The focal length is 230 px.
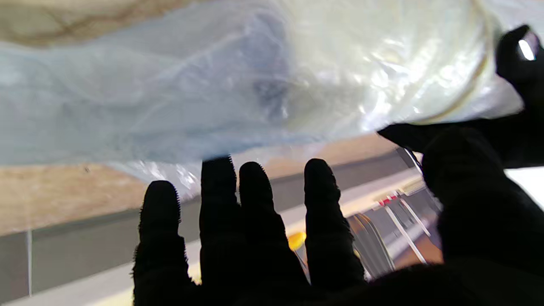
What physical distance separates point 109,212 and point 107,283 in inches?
3.80

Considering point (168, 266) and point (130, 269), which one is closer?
point (168, 266)

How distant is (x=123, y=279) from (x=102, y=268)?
3.1cm

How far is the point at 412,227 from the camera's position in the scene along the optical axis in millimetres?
705

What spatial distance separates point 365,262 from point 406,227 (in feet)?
0.816

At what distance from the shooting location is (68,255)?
0.299 meters

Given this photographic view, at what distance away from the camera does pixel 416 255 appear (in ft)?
2.097

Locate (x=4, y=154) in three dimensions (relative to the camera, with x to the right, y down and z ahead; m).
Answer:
(-0.188, 0.001, 0.160)

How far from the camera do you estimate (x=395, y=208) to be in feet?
2.368

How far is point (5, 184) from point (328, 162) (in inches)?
23.56

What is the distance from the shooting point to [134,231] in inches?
13.82

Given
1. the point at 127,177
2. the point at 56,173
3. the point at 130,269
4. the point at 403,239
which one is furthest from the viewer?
the point at 403,239

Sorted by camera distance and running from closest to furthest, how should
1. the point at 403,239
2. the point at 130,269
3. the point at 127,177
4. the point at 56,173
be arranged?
the point at 56,173 → the point at 127,177 → the point at 130,269 → the point at 403,239

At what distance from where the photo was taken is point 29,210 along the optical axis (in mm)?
248

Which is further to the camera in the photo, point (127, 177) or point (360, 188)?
point (360, 188)

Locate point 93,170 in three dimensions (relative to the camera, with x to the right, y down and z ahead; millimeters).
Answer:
(-173, 17, 225)

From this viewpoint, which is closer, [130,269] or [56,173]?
[56,173]

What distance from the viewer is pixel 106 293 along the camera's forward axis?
295 millimetres

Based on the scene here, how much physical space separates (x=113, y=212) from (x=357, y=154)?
603 mm

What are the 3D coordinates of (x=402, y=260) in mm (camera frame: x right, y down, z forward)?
(340, 278, 597)

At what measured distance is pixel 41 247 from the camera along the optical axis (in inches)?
11.42

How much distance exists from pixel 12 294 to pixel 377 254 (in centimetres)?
64.2

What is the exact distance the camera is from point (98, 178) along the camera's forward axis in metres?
0.244
